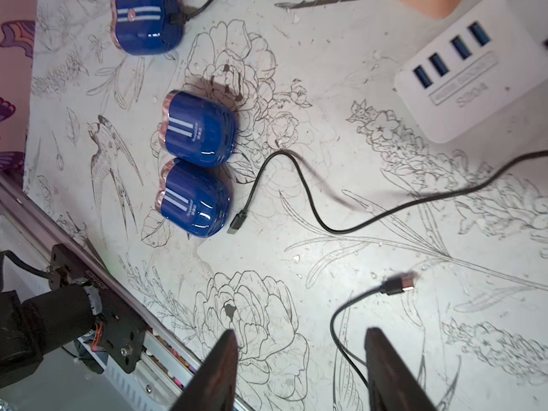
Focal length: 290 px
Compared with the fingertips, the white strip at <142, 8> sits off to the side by 5.7in left.
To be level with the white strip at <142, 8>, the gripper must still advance 9.1in.
